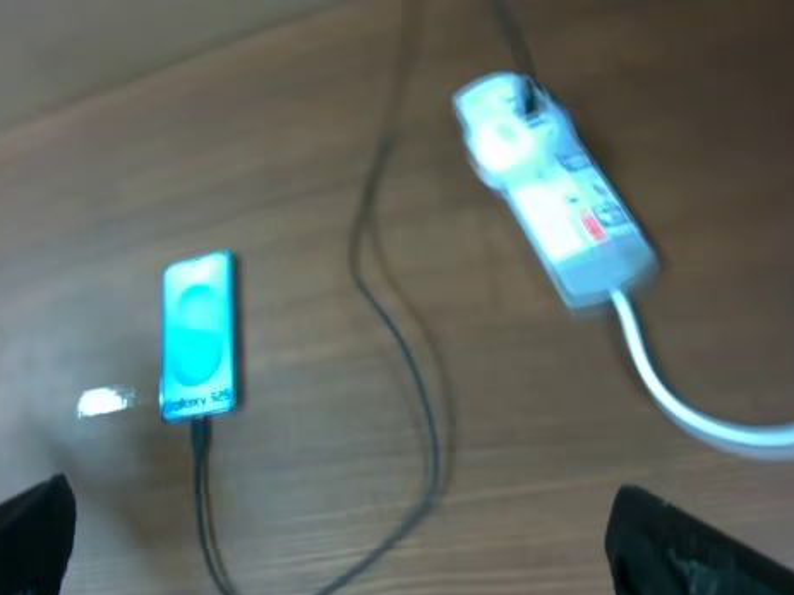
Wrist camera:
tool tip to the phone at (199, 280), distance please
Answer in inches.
16.8 inches.

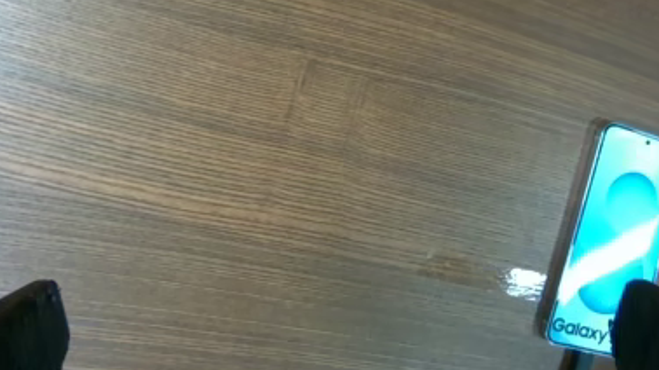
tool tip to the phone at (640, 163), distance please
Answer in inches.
13.1 inches.

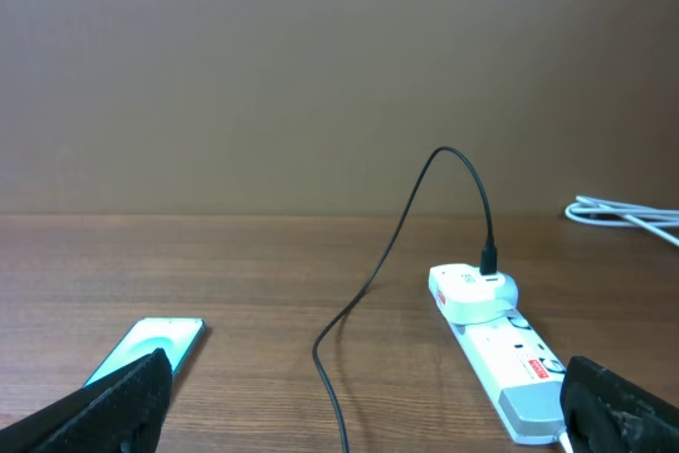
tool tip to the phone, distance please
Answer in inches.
13.4 inches.

